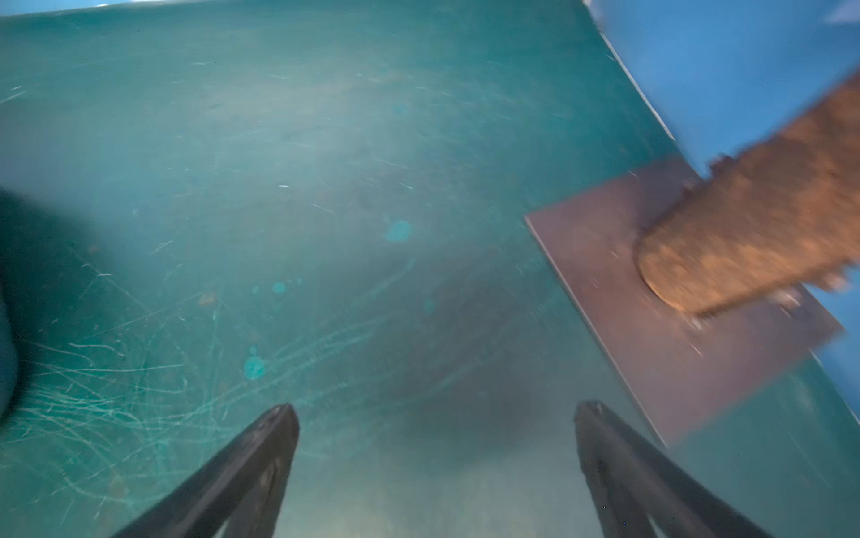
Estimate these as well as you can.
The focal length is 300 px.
do i go right to grab the plate located at (675, 354)?
Yes.
How far to go forward till I'm level with the plate located at (675, 354)?
8.4 centimeters.
